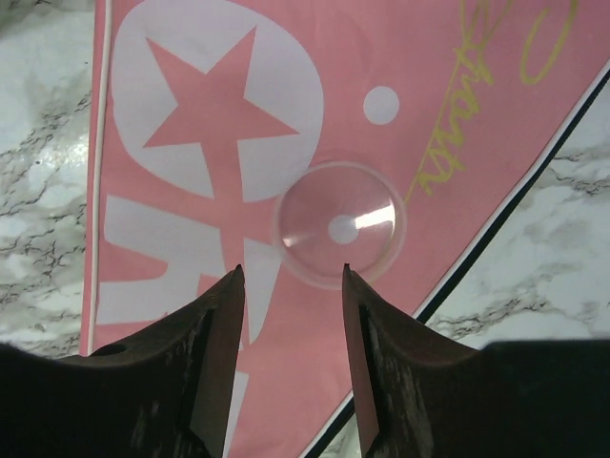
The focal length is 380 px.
Q1. The spot at (61, 280) is how far from the camera?
A1. approx. 239mm

Q2. The spot at (160, 343) farther than the spot at (73, 380) by?
A2. approx. 37mm

Q3. At what distance from the camera does the spot at (553, 301) appear?
A3. approx. 256mm

